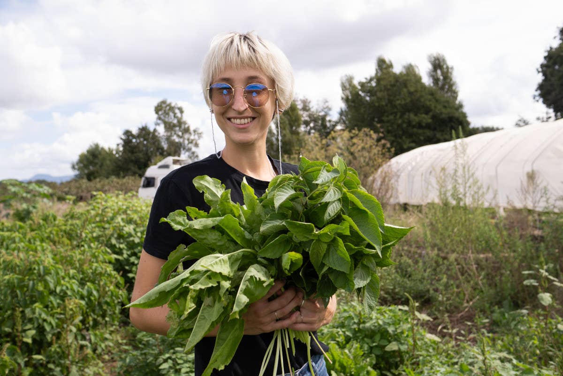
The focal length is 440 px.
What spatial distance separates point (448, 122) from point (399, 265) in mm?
27530

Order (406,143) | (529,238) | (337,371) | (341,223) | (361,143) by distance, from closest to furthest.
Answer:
(341,223), (337,371), (529,238), (361,143), (406,143)

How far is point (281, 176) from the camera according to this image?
135 cm

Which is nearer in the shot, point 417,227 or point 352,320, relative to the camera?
point 352,320

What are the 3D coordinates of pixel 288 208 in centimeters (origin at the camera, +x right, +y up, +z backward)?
(2, -6, -132)

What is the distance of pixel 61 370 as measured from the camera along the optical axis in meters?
3.34

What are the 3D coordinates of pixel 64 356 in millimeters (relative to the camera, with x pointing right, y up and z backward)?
(-1630, -1260, -3330)

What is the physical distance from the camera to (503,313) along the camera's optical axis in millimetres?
4828

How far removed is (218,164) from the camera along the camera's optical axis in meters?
1.89

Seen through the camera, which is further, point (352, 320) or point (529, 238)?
point (529, 238)

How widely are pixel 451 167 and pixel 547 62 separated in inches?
928

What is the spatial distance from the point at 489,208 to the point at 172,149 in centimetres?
3616

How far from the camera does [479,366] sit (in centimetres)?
277

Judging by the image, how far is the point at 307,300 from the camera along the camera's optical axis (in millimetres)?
1439

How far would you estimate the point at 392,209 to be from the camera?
32.0 feet

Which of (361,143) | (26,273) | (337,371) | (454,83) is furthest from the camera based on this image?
(454,83)

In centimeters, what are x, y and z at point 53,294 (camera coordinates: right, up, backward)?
(-170, -80, -331)

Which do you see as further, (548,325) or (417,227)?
(417,227)

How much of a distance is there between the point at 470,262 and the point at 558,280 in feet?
3.34

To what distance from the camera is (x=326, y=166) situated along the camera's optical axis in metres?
1.33

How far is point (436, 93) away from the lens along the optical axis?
3189cm

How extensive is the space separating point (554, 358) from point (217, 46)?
10.8 ft

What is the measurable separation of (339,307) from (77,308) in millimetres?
2153
